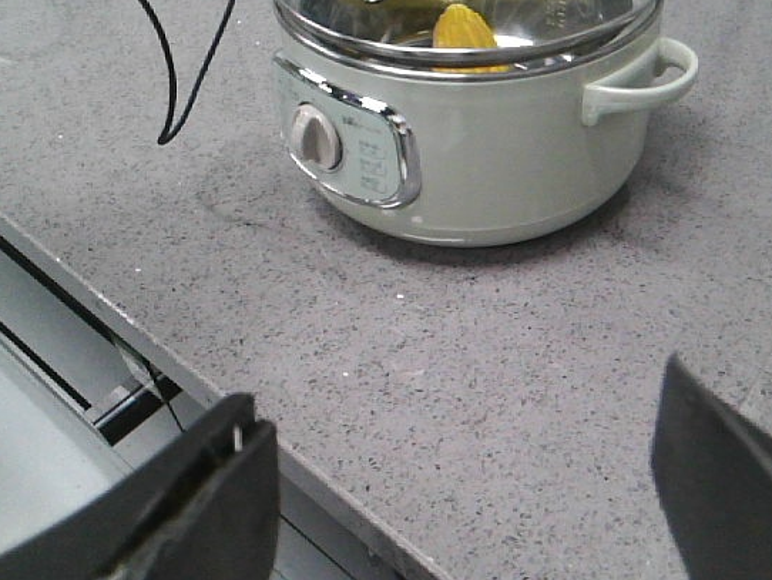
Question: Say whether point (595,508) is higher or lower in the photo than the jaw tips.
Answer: In the photo, point (595,508) appears lower than the jaw tips.

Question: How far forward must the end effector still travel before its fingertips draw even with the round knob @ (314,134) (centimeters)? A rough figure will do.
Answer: About 29 centimeters along the axis.

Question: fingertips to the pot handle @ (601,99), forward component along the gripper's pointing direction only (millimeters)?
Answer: Roughly 272 millimeters ahead of the tips.

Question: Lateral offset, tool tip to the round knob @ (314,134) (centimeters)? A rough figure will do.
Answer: Maybe 8 centimeters left.

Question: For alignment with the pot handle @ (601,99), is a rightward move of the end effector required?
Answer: yes

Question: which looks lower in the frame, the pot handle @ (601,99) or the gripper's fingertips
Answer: The gripper's fingertips are lower in the frame.

